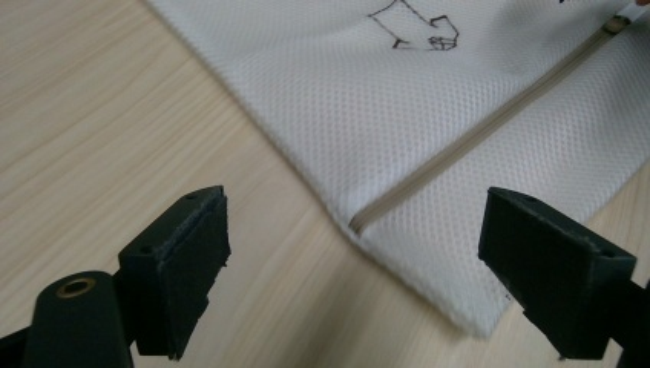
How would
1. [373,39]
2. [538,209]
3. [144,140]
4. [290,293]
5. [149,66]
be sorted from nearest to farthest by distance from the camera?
[538,209] → [290,293] → [144,140] → [149,66] → [373,39]

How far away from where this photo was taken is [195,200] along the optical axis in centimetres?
8.7

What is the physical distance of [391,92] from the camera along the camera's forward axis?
197 mm

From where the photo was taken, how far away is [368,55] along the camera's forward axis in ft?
0.716

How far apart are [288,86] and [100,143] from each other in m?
0.107

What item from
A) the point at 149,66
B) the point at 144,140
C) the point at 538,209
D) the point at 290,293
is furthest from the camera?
the point at 149,66

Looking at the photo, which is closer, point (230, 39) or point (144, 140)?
point (144, 140)

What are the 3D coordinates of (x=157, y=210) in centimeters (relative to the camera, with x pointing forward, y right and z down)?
(16.2, -8.2, 1.3)

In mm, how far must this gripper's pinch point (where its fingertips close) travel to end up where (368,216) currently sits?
56

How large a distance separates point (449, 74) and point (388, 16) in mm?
70

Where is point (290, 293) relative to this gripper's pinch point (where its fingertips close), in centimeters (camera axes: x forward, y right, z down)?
(3.4, -2.5, 4.1)

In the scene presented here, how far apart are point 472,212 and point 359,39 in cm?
14.1

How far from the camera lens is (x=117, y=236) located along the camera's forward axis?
155 mm

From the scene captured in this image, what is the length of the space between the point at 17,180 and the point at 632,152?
34.0cm

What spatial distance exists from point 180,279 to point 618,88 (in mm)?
288

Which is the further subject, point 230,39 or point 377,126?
point 230,39

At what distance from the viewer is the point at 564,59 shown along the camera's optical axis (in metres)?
0.234

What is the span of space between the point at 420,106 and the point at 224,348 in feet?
0.537

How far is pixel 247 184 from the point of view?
0.172 meters

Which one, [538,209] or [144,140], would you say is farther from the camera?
[144,140]

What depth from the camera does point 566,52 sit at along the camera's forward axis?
0.237m

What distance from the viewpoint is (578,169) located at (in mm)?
189

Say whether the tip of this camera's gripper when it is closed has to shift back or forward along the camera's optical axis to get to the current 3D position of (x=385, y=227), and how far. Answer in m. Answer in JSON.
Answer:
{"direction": "forward", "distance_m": 0.051}

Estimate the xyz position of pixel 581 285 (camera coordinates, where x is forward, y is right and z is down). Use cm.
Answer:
(6.5, 5.0, 2.0)

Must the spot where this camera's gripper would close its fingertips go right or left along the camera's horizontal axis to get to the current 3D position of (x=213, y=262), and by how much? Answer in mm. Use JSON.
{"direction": "left", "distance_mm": 39}

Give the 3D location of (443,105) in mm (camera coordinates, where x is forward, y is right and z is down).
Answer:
(204, 73, -49)

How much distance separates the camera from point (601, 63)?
23.3cm
